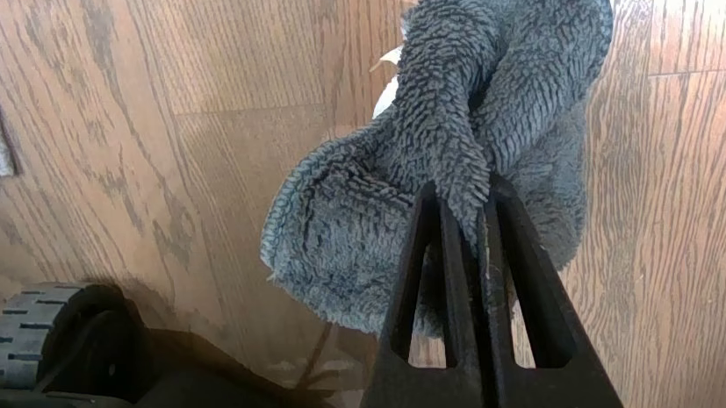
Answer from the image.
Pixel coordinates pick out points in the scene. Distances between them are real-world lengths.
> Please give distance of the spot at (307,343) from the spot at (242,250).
Approx. 114 millimetres
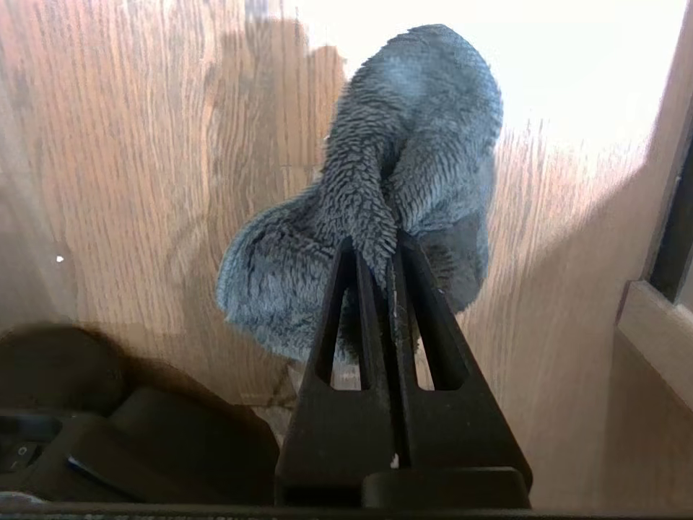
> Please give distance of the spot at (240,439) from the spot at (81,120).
Approx. 372 millimetres
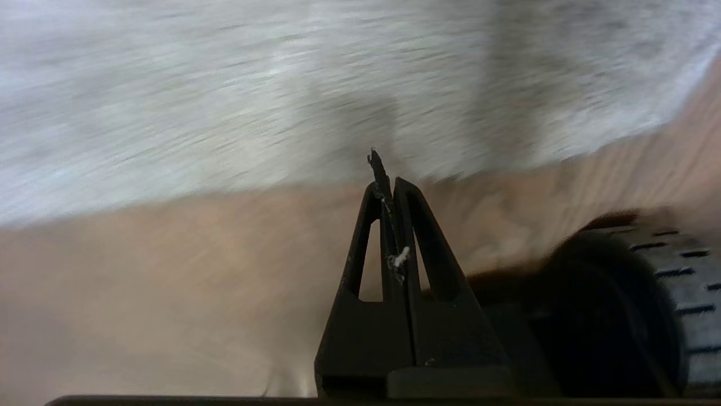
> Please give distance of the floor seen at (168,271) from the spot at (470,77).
Approx. 282 millimetres
